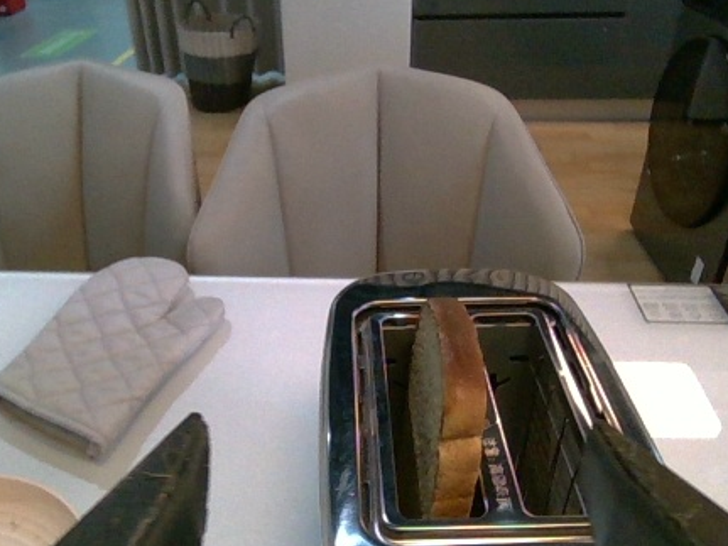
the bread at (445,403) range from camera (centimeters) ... 28.8
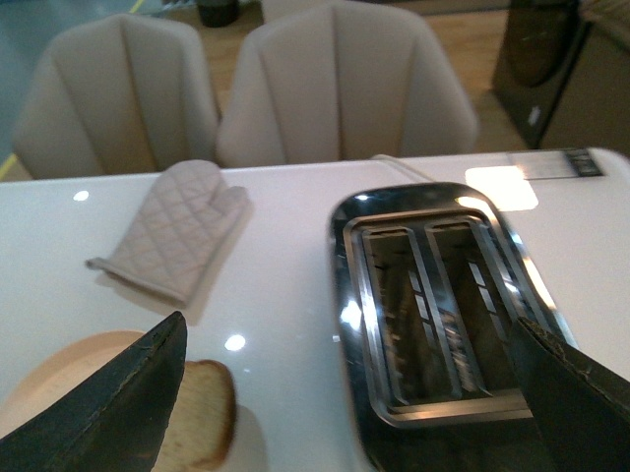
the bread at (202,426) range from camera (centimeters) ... 35.3
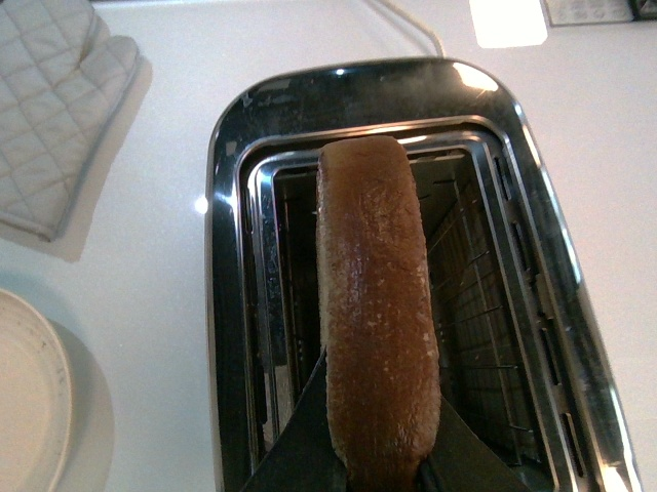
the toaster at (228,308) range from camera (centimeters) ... 16.2
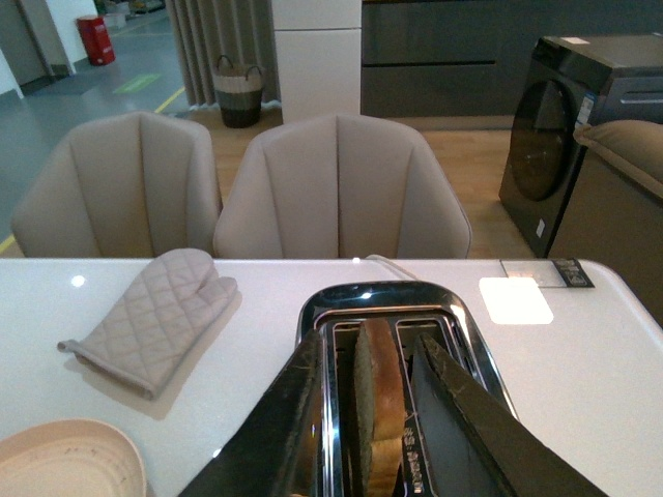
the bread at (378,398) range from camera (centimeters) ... 24.9
